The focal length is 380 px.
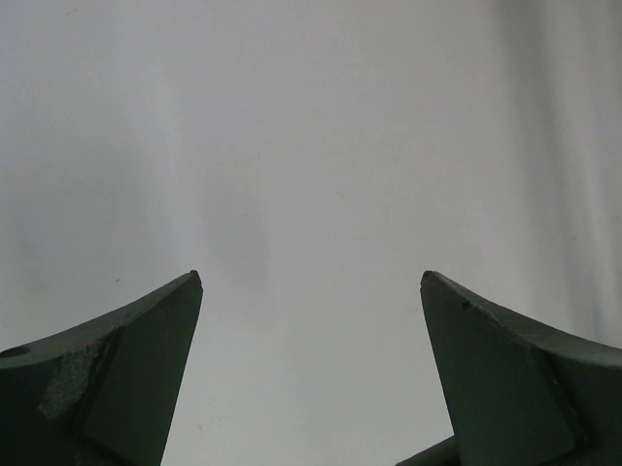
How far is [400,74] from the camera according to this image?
371 mm

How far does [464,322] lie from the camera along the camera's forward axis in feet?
0.353

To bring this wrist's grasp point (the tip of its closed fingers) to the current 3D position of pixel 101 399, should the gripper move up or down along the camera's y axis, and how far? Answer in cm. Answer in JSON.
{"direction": "down", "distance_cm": 1.8}

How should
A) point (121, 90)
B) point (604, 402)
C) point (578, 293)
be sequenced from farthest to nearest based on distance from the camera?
point (578, 293), point (121, 90), point (604, 402)

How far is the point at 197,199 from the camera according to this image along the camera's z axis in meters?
0.284

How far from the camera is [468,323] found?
104mm

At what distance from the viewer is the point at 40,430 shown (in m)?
0.064

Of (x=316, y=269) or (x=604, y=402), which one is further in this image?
(x=316, y=269)

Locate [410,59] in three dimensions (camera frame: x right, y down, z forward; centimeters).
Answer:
(9.6, -17.6, 37.7)

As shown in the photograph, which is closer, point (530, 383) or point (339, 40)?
point (530, 383)

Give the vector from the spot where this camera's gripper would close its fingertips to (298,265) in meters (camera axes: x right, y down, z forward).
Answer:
(-0.011, 0.007, 0.167)

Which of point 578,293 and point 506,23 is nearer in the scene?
point 506,23

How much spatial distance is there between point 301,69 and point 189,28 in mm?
94

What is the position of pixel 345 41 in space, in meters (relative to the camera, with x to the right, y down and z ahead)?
(0.028, -0.178, 0.346)

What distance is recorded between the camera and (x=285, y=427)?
0.305 m

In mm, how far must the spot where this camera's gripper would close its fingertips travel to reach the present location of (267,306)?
163

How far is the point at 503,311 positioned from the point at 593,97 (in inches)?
21.95

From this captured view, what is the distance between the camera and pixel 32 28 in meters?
0.245

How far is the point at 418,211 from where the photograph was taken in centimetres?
37.2

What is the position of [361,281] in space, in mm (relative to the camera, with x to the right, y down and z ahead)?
(42, 40, 341)

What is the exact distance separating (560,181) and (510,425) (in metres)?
0.481

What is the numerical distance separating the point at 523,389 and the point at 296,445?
27.7 cm

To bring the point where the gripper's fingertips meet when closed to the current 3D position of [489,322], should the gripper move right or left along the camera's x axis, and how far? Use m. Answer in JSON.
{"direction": "right", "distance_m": 0.045}

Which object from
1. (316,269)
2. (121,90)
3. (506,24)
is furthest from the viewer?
(506,24)

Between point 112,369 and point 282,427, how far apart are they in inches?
9.96

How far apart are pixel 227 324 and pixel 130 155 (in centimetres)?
14.2

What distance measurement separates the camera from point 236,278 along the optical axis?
29.4 centimetres
